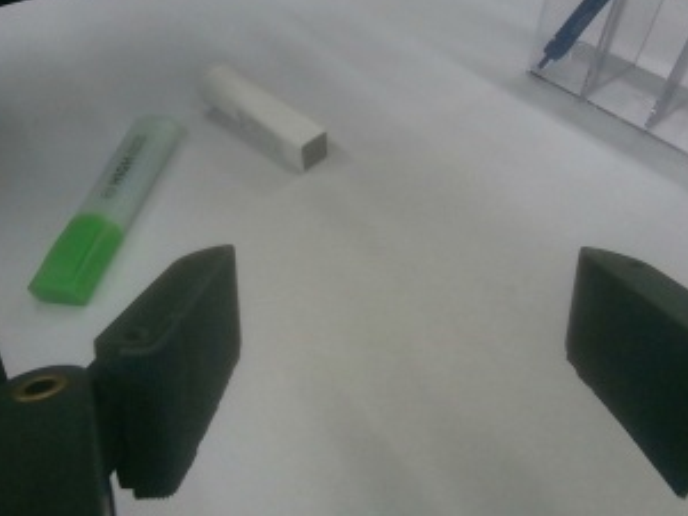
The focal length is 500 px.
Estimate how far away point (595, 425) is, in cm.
17.6
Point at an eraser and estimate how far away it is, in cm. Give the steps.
Pixel: (268, 122)
Edges: (251, 134), (276, 98)
Size in the image = √((276 - 251)² + (134 - 98)²) = 44 px
True size ≈ 2.4 cm
Distance from the camera = focal length · true size / size in the image = 500 · 2.4 / 44 = 27.3 cm
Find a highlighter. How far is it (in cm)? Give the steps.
Pixel: (108, 211)
Edges: (87, 199), (131, 224)
Size in the image = √((131 - 87)² + (224 - 199)²) = 51 px
True size ≈ 2.4 cm
Distance from the camera = focal length · true size / size in the image = 500 · 2.4 / 51 = 23.5 cm
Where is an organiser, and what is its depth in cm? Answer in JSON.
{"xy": [677, 62], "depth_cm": 24.1}
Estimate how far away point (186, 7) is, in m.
0.38
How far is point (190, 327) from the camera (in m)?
0.08
